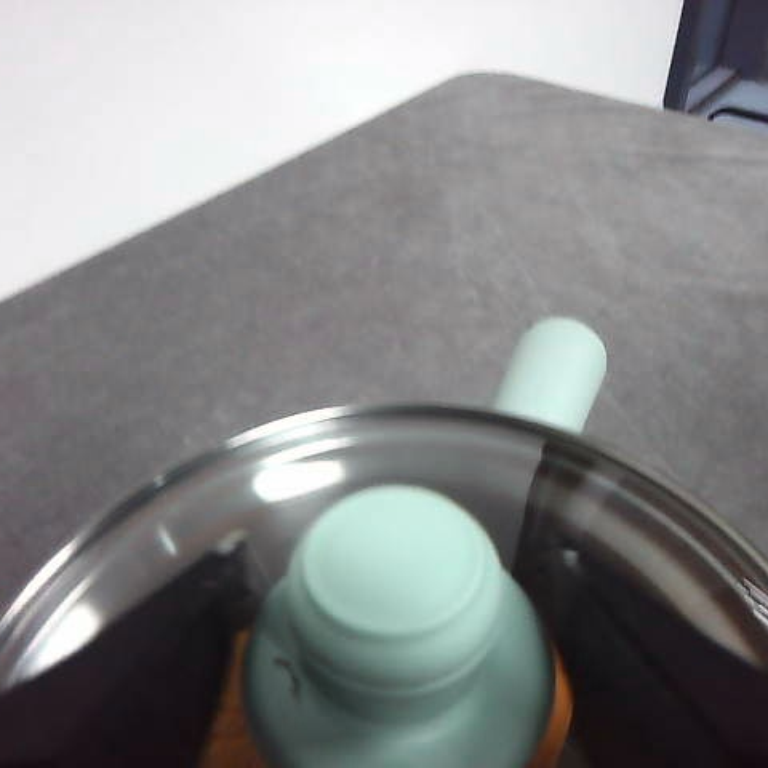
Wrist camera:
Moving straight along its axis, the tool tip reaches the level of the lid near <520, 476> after 3.7 cm.
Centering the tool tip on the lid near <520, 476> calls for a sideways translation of 2.6 cm right.
